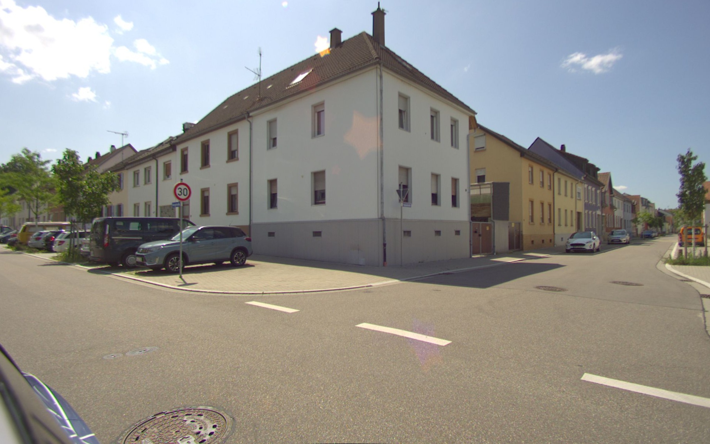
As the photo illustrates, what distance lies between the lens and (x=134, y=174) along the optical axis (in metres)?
33.1

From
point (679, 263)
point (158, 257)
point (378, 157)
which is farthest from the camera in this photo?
point (679, 263)

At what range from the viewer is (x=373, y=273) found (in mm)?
12930

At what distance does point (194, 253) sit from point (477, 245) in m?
15.0

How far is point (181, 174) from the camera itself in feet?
86.0

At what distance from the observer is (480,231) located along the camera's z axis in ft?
68.9

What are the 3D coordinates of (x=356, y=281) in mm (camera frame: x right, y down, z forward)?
(201, 1771, 11022)

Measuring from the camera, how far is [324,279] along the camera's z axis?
11.3 m

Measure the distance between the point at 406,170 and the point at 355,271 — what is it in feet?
17.3

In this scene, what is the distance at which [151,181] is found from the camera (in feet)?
99.3

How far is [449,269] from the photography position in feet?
48.4

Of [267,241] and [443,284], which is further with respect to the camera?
[267,241]

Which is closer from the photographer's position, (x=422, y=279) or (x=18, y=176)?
(x=422, y=279)

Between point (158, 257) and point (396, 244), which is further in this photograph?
point (396, 244)

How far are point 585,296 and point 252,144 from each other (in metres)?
17.0

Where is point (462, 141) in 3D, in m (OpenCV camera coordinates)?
(6.09, -4.16, 19.82)

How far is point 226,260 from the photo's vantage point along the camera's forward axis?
14.2 m

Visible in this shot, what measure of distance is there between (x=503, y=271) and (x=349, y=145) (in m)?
7.85

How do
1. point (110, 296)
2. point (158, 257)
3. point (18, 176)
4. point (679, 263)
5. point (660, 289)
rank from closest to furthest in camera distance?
point (110, 296) < point (660, 289) < point (158, 257) < point (679, 263) < point (18, 176)

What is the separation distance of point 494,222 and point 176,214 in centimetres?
2186

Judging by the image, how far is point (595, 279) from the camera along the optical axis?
37.4ft

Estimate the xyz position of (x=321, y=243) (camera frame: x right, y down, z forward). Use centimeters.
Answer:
(-125, 99, 1632)

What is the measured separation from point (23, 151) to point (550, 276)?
119ft
